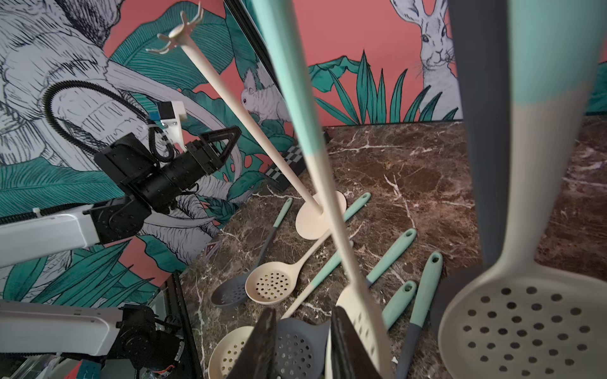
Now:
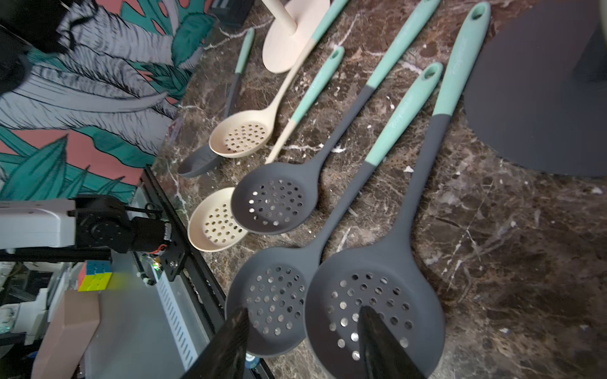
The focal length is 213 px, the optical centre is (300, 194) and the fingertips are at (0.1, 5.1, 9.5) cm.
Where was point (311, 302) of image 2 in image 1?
out of view
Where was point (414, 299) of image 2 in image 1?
out of view
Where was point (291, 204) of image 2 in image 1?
[302, 363]
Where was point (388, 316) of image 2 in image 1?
out of view
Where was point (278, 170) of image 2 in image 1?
[295, 326]
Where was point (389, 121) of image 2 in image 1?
[382, 312]
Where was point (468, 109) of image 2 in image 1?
[433, 324]
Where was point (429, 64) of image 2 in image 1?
[408, 279]
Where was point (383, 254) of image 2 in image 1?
out of view
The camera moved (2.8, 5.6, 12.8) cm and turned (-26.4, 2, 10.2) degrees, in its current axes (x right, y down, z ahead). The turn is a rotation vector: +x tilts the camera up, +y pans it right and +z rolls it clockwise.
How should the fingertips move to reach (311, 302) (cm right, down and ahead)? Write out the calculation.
Match in image 1: out of view, so can't triangulate
Depth ≈ 18.5 cm
Right of the camera ≈ 1.0 cm
Down from the camera ≈ 8.8 cm
Offset = (right, down, depth) − fingertips = (1.0, 8.8, 18.5) − (0.1, 5.1, 9.5) = (0.9, 3.7, 9.0) cm
Between the fingers? no
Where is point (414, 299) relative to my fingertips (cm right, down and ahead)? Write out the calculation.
Match in image 1: out of view, so can't triangulate
Depth ≈ 17.1 cm
Right of the camera ≈ 9.2 cm
Down from the camera ≈ 7.8 cm
Offset = (right, down, depth) − fingertips = (9.2, 7.8, 17.1) − (0.1, 5.1, 9.5) = (9.1, 2.7, 7.6) cm
Between the fingers? no
